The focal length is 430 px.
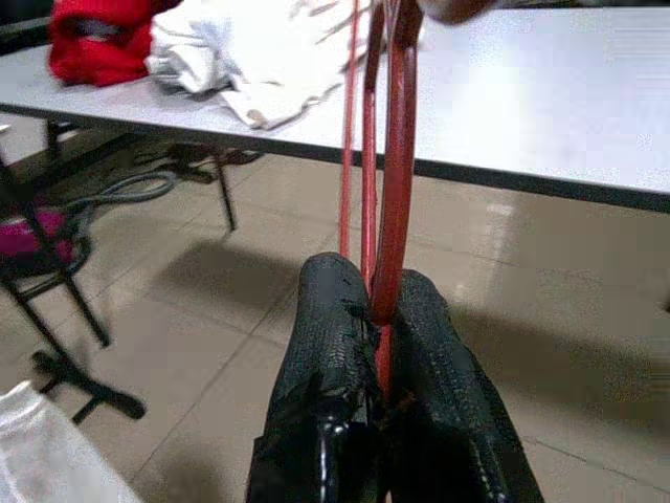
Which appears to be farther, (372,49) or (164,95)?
(164,95)

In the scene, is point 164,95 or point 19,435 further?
point 164,95

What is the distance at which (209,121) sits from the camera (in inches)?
17.25

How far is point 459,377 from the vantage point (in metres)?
0.06

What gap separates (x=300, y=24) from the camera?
49.9 cm

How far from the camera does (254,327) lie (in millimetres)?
1106

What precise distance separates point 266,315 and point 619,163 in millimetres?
946

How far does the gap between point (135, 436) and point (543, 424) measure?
848mm

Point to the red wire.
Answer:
[389, 188]

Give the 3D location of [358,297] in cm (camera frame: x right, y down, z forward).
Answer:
(0.4, 0.9, 7.5)

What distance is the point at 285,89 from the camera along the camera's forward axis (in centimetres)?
43.8

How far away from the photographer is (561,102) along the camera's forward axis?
0.41 meters

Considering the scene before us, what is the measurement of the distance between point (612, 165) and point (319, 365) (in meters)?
0.33

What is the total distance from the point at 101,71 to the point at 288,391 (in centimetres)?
65.6

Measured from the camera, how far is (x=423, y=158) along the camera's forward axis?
33.7 centimetres

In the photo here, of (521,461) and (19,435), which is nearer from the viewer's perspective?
(521,461)

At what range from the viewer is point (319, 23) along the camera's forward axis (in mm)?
515

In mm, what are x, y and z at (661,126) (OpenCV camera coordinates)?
(270, -101, 350)
